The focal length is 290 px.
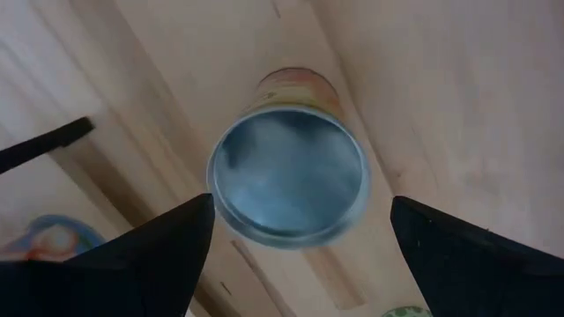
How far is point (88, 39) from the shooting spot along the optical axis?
0.633 ft

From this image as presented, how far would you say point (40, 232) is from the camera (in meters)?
0.186

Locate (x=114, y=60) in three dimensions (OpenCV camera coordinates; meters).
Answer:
(-0.119, -0.071, 0.198)

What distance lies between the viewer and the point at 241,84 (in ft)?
0.652

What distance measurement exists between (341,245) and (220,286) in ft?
0.422

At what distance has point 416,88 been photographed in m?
0.192

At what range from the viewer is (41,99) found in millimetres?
214

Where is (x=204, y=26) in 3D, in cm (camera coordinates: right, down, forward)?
(-5.1, -8.8, 18.5)

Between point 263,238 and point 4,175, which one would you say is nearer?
point 263,238

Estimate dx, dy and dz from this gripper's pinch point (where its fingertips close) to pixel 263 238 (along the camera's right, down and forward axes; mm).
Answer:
(-19, 15, 15)

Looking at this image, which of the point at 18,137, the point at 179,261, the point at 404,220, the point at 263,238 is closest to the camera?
the point at 179,261

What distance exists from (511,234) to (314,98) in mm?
226

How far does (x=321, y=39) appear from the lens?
0.183 meters

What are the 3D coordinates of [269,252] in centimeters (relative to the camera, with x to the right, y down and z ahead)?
(-1.4, 8.3, 26.0)

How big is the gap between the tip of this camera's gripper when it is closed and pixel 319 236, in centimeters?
1.9

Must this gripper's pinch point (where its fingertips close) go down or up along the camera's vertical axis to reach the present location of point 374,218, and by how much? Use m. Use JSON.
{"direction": "down", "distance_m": 0.029}

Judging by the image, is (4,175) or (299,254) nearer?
(4,175)

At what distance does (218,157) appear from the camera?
4.42 inches

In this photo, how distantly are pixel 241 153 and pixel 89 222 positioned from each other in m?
0.161

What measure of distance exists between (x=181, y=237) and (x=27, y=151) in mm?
157

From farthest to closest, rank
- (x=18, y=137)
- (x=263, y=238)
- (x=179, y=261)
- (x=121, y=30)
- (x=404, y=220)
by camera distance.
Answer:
(x=18, y=137), (x=121, y=30), (x=263, y=238), (x=404, y=220), (x=179, y=261)

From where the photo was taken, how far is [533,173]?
0.693 feet

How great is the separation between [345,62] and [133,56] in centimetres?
14.5

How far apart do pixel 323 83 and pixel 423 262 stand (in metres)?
0.119

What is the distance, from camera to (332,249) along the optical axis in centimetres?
25.4

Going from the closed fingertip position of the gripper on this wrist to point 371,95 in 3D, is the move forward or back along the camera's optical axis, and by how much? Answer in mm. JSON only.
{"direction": "forward", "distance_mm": 86}

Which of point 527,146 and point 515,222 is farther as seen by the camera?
point 515,222
